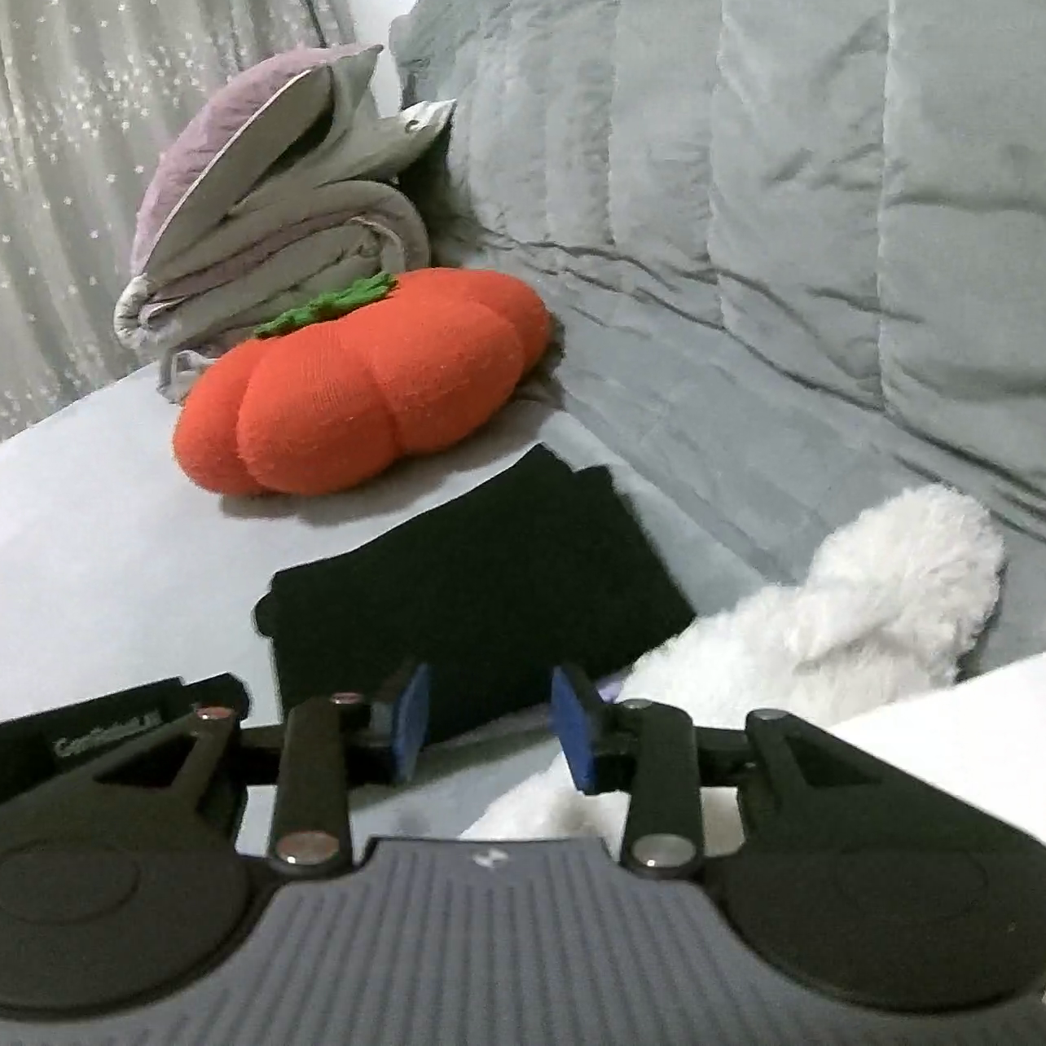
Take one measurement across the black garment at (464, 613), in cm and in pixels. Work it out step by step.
Real span ≈ 19.4 cm
Edge pixels: (282, 702), (640, 529)
Span in the image = √((640 − 282)² + (702 − 529)²) = 398 px
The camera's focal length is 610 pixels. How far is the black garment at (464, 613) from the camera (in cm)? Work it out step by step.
Distance from the camera = focal length × real span / span in the image = 610 × 19.4 / 398 = 29.7 cm
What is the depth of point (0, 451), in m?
1.17
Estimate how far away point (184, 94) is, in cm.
161.3
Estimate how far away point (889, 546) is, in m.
0.20
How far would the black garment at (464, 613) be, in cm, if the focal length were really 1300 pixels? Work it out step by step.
Distance from the camera = focal length × real span / span in the image = 1300 × 19.4 / 398 = 63.4 cm
